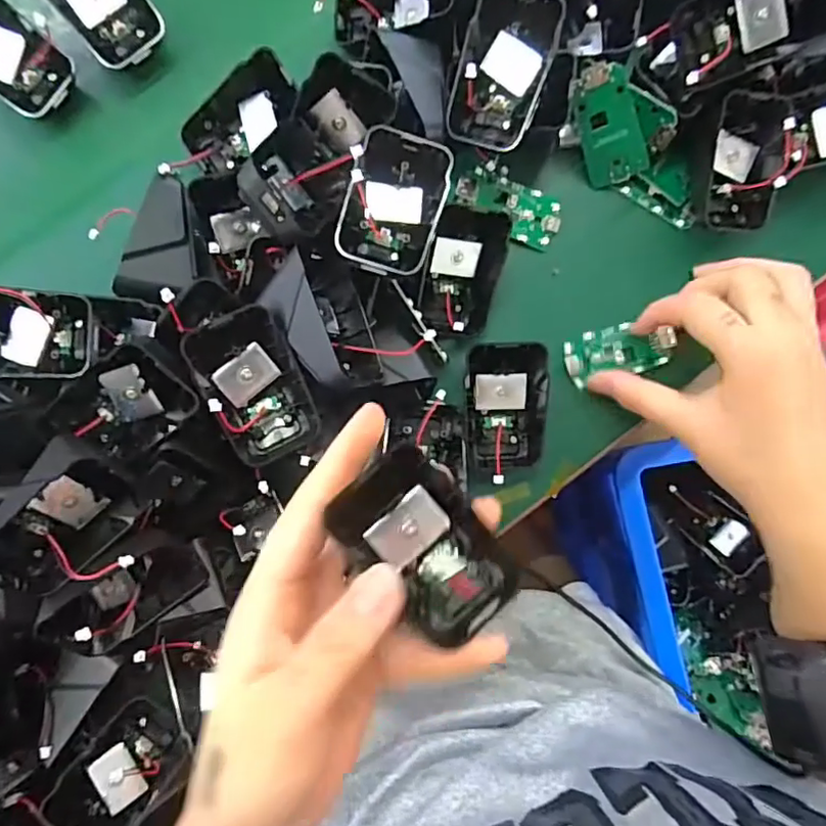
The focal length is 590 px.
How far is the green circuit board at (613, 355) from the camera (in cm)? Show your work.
Edge pixels: (563, 365), (677, 335)
True size ~ 6.9 cm
Size in the image = sqrt((677 - 563)**2 + (365 - 335)**2) = 118 px
Distance from the camera = focal length * true size / size in the image = 590 * 6.9 / 118 = 34.5 cm
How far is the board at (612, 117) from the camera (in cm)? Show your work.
Edge pixels: (599, 63), (619, 184)
True size ~ 6.8 cm
Size in the image = sqrt((619 - 599)**2 + (184 - 63)**2) = 123 px
Distance from the camera = focal length * true size / size in the image = 590 * 6.8 / 123 = 32.6 cm
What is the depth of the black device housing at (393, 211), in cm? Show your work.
Edge pixels: (414, 136), (371, 272)
True size ~ 7.1 cm
Size in the image = sqrt((414 - 371)**2 + (272 - 136)**2) = 143 px
Distance from the camera = focal length * true size / size in the image = 590 * 7.1 / 143 = 29.3 cm
